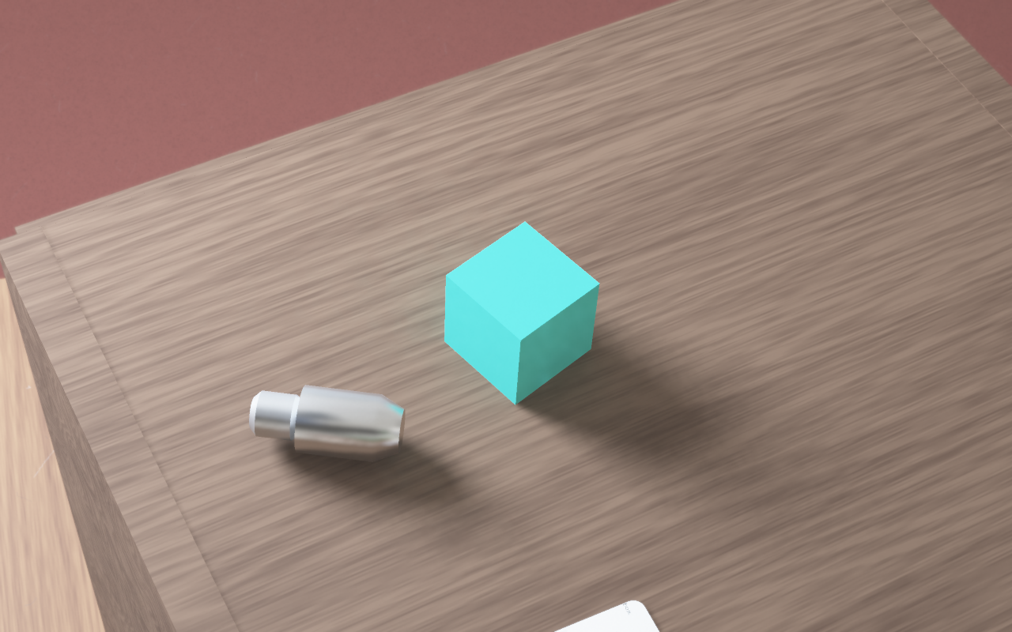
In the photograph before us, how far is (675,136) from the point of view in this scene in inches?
23.42

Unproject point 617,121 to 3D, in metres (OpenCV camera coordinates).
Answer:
(0.038, -0.065, 0.598)

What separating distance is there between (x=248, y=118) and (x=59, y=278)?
1323mm

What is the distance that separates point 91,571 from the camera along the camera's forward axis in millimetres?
696

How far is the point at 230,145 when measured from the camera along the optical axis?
182.3 cm

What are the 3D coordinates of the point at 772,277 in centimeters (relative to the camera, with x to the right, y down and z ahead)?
(8.3, -1.2, 55.9)

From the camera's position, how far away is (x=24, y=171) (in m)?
1.789

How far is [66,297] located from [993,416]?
0.281 m

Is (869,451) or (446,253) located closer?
(869,451)

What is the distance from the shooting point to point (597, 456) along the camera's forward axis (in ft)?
1.687

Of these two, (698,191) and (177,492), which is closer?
(177,492)

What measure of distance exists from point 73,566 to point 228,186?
272mm

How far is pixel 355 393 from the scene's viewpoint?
0.503 m

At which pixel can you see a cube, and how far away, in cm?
(520, 312), 50.6 cm

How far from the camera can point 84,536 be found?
0.659 meters

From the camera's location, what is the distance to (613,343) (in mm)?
540

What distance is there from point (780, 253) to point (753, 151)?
0.146 ft

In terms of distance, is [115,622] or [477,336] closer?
[477,336]
